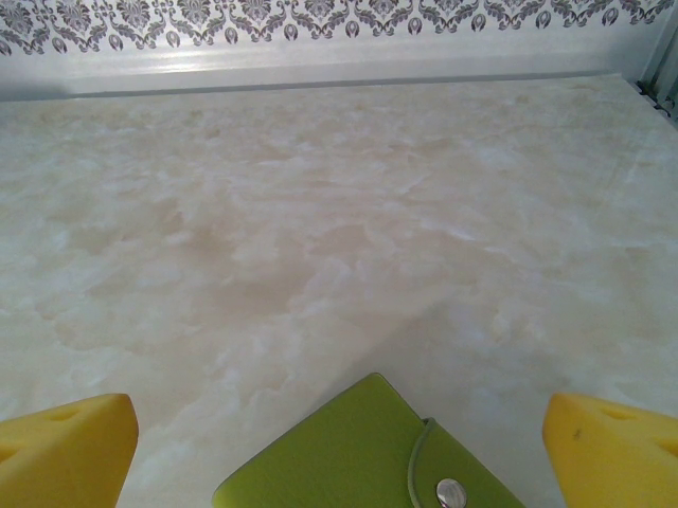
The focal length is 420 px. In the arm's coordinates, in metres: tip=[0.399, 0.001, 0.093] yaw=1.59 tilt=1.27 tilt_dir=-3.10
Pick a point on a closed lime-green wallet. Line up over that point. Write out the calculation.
Closed lime-green wallet: at (371, 455)
Going straight down, the gripper lands at: (354, 501)
Offset right in the picture: about 0.005 m
Offset up in the picture: about 0.015 m
Picture right, in the arm's axes = (cos(yaw), sin(yaw)) = (cos(1.59), sin(1.59)) = (-0.019, 1.000)
Picture up, in the arm's axes = (-sin(yaw), cos(yaw)) = (-1.000, -0.019)
Move = offset right * picture right + offset up * picture up = 0.005 * (-0.019, 1.000) + 0.015 * (-1.000, -0.019) = (-0.015, 0.005) m
Target = tip + move = (0.399, 0.001) + (-0.015, 0.005) = (0.384, 0.006) m
Distance to move = sqrt((-0.015)^2 + 0.005^2) = 0.016 m
Lined up already (within 0.02 m)? 0.016 < 0.02, so yes
